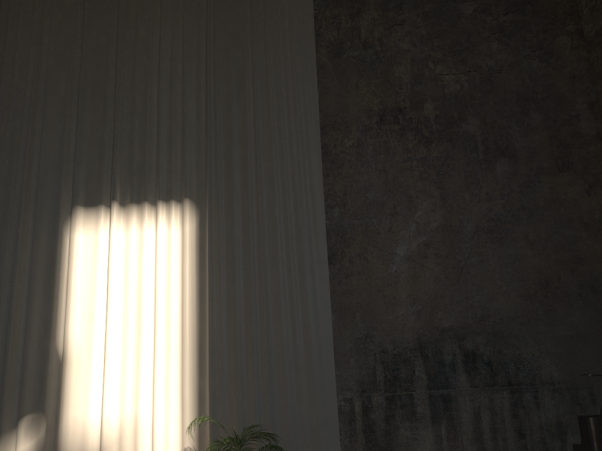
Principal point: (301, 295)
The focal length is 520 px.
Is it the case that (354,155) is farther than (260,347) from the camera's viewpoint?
Yes

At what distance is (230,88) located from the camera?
24.9 ft

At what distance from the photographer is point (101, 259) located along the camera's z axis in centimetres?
716

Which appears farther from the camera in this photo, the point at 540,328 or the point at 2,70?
the point at 2,70

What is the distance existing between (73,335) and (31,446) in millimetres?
1500

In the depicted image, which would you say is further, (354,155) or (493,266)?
(354,155)

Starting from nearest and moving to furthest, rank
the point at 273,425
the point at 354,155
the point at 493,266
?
1. the point at 273,425
2. the point at 493,266
3. the point at 354,155

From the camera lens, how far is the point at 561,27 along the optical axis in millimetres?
7638

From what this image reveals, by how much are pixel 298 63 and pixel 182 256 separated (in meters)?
3.37

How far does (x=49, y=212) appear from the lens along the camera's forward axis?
7.39 meters

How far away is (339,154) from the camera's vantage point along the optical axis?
7.43m

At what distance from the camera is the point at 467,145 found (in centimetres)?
732

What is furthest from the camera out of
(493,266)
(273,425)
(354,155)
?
(354,155)

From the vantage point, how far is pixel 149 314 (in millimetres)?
6962

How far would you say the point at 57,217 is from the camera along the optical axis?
731 centimetres

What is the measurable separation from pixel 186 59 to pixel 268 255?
11.0 feet

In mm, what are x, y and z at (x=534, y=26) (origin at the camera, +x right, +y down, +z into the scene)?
(3463, -3994, 7676)

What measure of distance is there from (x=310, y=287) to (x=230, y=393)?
1721mm

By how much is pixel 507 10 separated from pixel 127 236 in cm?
655

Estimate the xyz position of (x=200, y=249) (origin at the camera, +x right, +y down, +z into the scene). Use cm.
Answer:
(-139, -63, 711)

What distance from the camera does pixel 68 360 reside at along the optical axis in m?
6.81

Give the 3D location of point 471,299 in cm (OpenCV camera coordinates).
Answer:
(224, 6, 681)

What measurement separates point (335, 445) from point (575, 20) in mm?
7062
